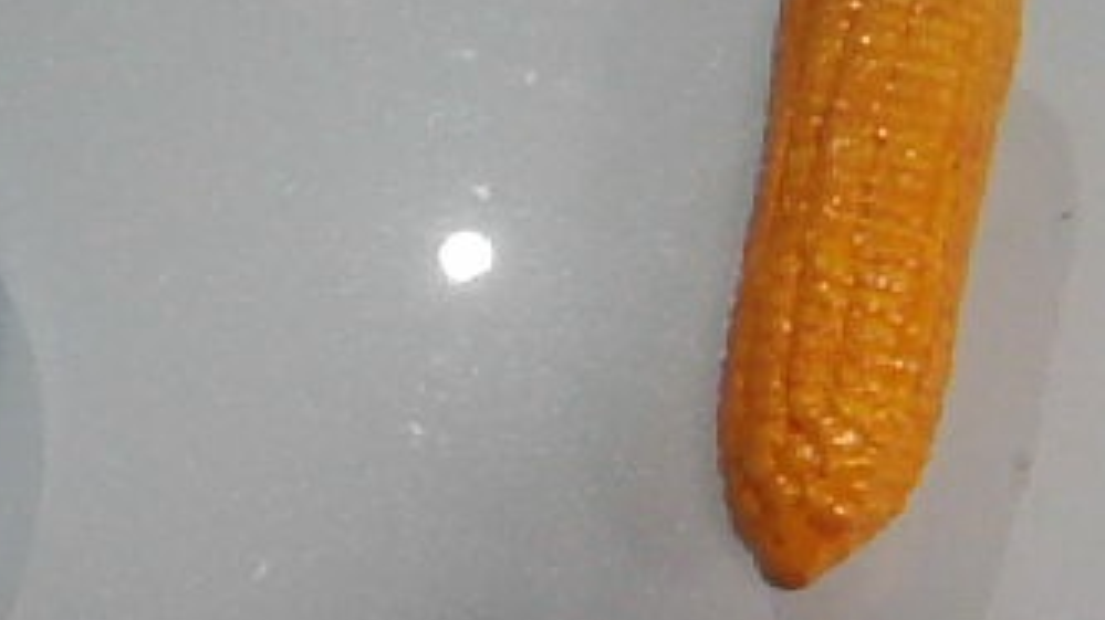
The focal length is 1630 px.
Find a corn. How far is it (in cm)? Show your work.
Position in the image: (871, 217)
Endpoints: (754, 214), (970, 248)
Size in the image = √((970 − 754)² + (248 − 214)²) = 219 px
Actual size ≈ 3.8 cm
Depth = focal length × actual size ÷ size in the image = 1630 × 3.8 ÷ 219 = 28.3 cm
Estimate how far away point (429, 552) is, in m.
0.308
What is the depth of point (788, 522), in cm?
27.2
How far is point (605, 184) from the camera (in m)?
0.333
